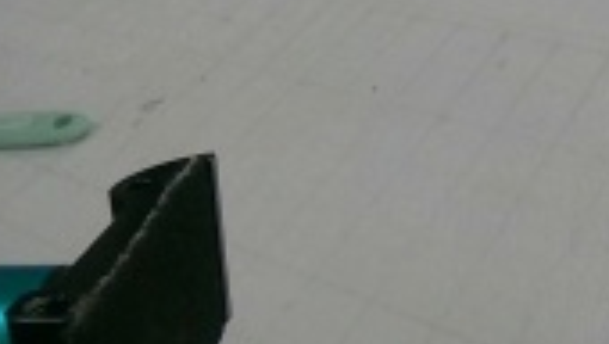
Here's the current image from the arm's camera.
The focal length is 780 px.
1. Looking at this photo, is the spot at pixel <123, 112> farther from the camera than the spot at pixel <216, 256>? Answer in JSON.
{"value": true}
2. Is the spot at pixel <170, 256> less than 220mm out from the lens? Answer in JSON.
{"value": true}
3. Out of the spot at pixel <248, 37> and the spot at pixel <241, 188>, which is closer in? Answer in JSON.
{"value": "spot at pixel <241, 188>"}
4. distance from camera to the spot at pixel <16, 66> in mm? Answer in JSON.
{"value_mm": 343}
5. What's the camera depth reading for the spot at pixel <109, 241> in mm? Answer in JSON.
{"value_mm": 84}
